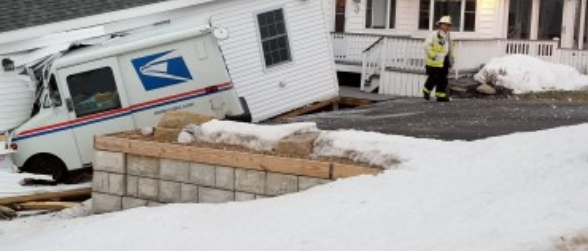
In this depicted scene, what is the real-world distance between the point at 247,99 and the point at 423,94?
4.98m

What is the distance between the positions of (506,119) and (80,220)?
735cm

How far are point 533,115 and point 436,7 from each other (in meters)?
14.1

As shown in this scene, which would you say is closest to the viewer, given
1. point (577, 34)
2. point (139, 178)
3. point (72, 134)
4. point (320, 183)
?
point (320, 183)

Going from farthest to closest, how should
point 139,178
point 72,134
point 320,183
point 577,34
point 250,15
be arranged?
1. point 577,34
2. point 250,15
3. point 72,134
4. point 139,178
5. point 320,183

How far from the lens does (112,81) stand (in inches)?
579

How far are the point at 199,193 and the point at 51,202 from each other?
14.0 feet

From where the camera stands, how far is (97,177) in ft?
36.0

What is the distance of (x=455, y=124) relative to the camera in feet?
47.5

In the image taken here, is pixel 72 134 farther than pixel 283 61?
No

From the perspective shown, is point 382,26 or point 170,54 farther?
point 382,26

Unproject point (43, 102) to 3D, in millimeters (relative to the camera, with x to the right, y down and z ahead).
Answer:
(-3994, -366, 14771)

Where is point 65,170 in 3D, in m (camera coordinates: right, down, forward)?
(-3.61, 0.72, 14.69)

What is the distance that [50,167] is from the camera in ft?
48.2

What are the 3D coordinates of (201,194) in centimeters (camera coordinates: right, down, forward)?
(-100, 74, 1004)

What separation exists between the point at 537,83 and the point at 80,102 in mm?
12681

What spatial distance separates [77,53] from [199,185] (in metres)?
5.89

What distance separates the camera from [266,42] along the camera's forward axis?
18.4 metres

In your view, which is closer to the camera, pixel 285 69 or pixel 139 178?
pixel 139 178

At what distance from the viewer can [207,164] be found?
32.5 ft

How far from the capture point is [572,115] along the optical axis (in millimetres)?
15444

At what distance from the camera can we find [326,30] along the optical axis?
63.7ft

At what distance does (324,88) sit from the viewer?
64.0 feet
